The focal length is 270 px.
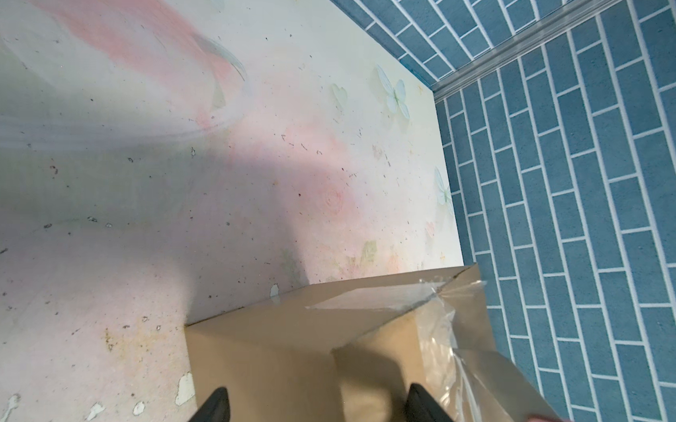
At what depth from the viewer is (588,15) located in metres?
0.618

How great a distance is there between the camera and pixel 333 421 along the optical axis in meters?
0.078

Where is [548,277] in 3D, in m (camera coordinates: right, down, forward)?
(0.450, 0.138, 0.608)

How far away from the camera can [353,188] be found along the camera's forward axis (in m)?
0.392

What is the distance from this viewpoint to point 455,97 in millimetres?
784

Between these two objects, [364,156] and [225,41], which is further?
[364,156]

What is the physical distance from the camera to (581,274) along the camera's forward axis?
0.573 meters

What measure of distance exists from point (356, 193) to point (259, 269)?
0.194 m

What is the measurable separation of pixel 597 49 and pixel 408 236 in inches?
20.33

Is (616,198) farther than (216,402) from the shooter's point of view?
Yes

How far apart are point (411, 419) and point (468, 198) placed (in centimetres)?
72.8

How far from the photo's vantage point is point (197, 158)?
0.230 m

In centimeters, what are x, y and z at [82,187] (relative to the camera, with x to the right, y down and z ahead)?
(-16.9, -1.5, 16.6)

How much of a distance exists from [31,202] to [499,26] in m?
0.794

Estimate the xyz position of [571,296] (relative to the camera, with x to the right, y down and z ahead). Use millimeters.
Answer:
(477, 169, 580)

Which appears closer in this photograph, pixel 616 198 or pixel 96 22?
pixel 96 22

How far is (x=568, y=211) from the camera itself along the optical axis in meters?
0.601

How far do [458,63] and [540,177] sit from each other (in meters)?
0.320

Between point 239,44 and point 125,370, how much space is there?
11.84 inches

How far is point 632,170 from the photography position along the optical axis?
55.1cm

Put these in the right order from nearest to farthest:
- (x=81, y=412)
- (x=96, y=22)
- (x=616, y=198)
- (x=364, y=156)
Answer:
(x=81, y=412)
(x=96, y=22)
(x=364, y=156)
(x=616, y=198)

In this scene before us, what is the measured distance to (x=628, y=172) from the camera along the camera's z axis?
554 millimetres

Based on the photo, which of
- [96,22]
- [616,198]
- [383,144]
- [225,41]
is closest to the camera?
[96,22]
